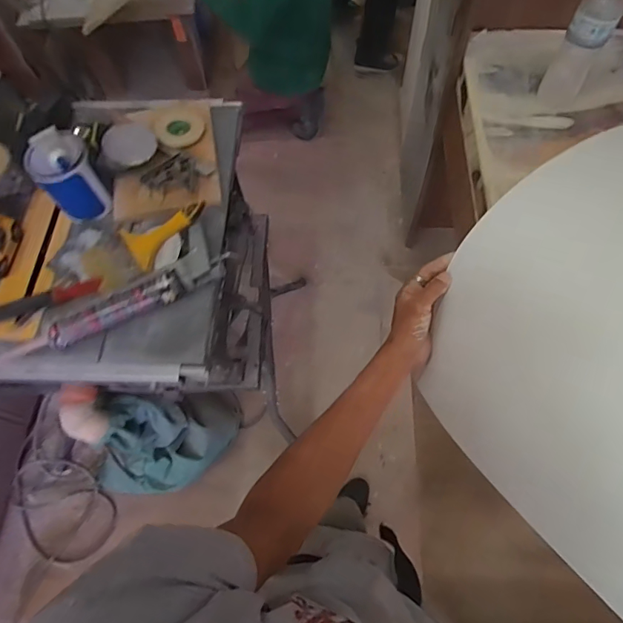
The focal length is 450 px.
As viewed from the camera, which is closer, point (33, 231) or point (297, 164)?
point (33, 231)

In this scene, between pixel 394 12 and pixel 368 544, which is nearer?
pixel 368 544

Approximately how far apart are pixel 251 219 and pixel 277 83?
39.15 inches

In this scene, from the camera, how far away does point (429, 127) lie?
1.325 meters

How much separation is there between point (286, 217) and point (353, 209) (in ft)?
0.996

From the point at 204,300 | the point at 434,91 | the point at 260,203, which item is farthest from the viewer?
the point at 260,203

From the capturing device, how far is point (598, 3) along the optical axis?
78.7 centimetres

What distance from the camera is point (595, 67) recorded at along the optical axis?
1.007 m

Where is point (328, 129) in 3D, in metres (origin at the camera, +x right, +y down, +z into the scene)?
(0.081, -0.851, 2.082)

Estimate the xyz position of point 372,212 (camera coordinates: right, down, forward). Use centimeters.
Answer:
(25.4, -41.0, 184.6)

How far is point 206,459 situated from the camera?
4.487ft

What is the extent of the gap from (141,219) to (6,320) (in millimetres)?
273

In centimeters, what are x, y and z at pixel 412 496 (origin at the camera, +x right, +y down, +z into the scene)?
(29.9, 54.6, 131.4)

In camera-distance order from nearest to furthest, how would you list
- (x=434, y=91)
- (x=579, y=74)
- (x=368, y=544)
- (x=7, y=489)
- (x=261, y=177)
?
(x=368, y=544) → (x=579, y=74) → (x=434, y=91) → (x=7, y=489) → (x=261, y=177)

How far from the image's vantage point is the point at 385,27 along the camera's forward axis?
2.037 metres

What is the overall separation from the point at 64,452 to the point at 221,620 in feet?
4.789

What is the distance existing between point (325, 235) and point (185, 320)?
3.741ft

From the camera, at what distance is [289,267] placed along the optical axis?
169.3 centimetres

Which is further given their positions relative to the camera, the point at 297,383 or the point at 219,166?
the point at 297,383

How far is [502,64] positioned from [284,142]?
114.7 centimetres

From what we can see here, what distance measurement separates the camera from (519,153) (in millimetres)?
882

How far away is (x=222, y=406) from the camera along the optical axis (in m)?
1.339

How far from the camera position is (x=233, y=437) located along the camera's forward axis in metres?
1.479
